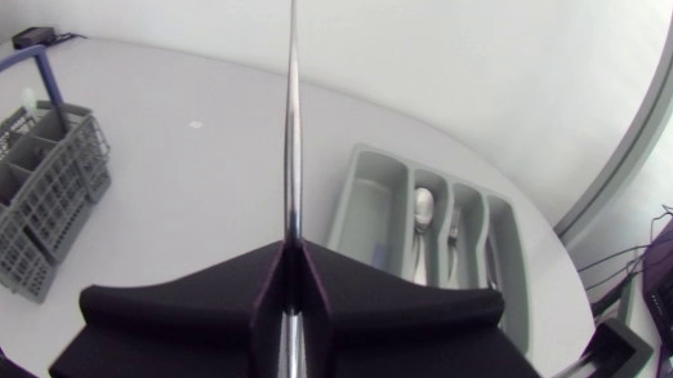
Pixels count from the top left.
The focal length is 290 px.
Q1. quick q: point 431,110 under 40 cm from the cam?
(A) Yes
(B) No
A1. (B) No

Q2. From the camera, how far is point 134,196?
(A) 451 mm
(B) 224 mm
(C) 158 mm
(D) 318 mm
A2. (D) 318 mm

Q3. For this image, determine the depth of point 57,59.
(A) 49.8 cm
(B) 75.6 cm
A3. (A) 49.8 cm

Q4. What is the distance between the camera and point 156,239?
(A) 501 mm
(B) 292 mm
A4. (B) 292 mm

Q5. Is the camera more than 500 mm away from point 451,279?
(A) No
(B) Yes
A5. (A) No

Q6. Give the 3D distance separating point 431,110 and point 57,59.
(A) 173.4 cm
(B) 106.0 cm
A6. (B) 106.0 cm

